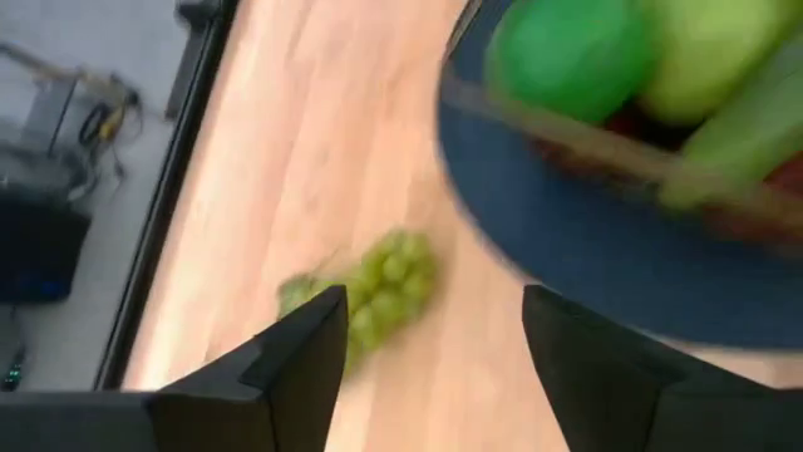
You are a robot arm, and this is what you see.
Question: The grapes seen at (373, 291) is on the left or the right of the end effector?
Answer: left

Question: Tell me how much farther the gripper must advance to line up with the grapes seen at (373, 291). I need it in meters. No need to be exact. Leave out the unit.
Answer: 0.15

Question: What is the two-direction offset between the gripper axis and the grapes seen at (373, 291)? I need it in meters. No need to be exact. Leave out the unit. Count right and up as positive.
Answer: (-0.03, -0.08)

